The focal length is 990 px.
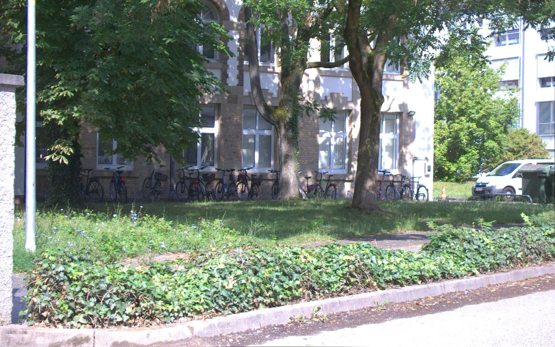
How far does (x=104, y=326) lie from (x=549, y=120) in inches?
2371

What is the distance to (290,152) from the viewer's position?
92.6ft

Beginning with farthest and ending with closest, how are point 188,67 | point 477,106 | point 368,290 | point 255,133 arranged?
point 477,106 > point 255,133 > point 188,67 > point 368,290

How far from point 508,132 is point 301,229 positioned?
3724 centimetres

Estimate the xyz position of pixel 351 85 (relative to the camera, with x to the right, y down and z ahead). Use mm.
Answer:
(2693, -3000, 35393)

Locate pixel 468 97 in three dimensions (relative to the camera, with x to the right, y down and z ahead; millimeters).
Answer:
(10147, -3801, 52112)

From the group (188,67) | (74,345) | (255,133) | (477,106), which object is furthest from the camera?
(477,106)

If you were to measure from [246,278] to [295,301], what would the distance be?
0.67 m

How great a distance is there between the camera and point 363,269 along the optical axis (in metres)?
9.54

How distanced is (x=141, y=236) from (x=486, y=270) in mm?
5181

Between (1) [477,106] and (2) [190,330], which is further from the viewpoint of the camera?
(1) [477,106]

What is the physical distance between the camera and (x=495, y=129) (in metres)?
51.9

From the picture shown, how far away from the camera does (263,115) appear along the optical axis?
34710 mm

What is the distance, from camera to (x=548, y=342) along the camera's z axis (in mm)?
8107

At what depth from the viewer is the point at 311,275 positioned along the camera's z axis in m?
8.90

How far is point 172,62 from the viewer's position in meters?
18.9

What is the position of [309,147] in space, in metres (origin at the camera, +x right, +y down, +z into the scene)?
(1.18, -0.76, 34.58)

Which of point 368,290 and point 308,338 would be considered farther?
point 368,290

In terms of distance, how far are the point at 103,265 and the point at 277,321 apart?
157cm

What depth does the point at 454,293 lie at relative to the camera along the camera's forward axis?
1049cm

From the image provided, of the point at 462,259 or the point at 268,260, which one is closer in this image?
the point at 268,260

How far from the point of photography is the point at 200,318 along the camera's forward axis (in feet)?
25.3

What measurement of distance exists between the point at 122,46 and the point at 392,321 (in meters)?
11.8
